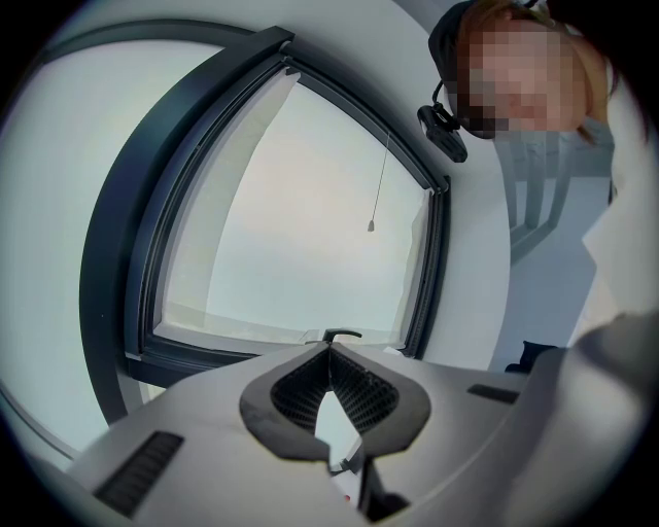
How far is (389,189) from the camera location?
1.686 feet

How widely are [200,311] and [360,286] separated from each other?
0.416 m

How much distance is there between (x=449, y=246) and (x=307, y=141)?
2.184ft

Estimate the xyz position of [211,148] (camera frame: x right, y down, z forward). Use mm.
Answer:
(-219, -217, 207)

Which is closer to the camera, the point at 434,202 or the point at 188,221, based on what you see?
the point at 188,221

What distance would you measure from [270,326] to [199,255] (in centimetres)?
21.7

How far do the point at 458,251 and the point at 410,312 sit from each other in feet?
1.069

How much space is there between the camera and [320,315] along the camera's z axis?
0.401 meters

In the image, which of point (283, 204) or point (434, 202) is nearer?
point (283, 204)

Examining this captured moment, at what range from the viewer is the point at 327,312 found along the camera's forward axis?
0.411 m

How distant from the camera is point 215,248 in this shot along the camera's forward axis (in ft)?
0.882

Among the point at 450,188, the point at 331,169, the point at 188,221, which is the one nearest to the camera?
the point at 188,221

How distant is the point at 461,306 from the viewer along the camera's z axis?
475mm

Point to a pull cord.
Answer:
(378,185)

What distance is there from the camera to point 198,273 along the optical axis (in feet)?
0.831

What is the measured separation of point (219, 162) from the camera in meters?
0.253

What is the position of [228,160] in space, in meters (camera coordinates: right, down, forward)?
(-0.217, -0.226, 0.261)

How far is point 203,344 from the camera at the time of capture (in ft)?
0.750
